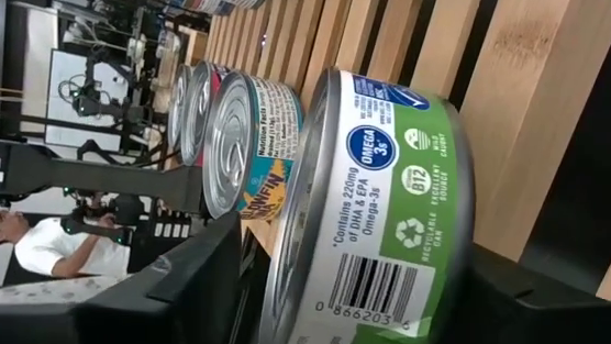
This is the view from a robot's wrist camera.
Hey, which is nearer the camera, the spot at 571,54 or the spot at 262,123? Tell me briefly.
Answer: the spot at 571,54
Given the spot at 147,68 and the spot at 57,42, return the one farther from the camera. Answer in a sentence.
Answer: The spot at 57,42 sits farther back.
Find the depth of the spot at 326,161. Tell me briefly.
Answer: 7.6 cm or so.
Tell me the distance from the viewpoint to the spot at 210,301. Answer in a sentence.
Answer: I'd estimate 7.3 cm.
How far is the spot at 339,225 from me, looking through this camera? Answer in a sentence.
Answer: I'd estimate 7.3 cm.
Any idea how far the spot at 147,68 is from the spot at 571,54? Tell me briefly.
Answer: approx 235.4 cm
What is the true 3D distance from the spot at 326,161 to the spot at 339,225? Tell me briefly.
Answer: Roughly 1.4 cm in a straight line.
